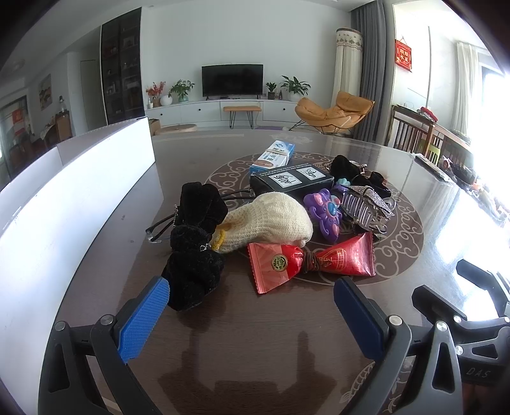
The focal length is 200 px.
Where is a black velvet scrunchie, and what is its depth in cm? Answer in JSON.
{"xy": [194, 243], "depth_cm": 14.5}
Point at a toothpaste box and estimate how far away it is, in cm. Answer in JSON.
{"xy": [274, 153], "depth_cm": 32.8}
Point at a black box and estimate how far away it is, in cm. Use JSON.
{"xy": [292, 180], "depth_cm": 23.3}
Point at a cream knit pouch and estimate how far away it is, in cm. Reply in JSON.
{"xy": [271, 222], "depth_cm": 16.5}
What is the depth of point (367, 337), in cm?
6.3
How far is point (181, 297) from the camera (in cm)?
11.9
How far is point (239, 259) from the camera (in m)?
0.184
